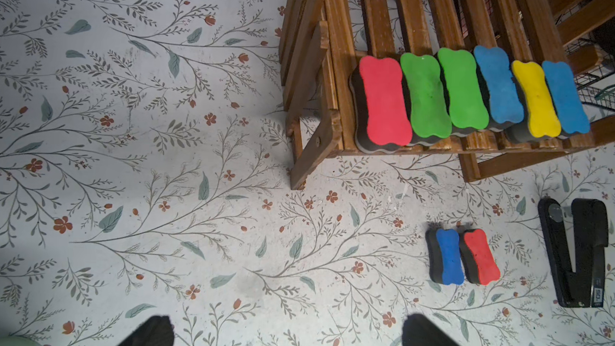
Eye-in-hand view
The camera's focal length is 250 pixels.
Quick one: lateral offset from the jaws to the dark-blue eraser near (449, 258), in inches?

Measured left/right from the fingertips, the dark-blue eraser near (449, 258) sits 8.8 inches right.

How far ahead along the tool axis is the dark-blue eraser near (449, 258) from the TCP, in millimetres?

Only counting the approach direction, the dark-blue eraser near (449, 258) is forward of the fingertip plane by 194 millimetres.

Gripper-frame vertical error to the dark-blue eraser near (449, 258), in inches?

For the arm to point straight at the dark-blue eraser near (449, 258), its up/down shift in gripper coordinates is 5.6 inches down.

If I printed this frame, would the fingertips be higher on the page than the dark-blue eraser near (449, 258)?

No.

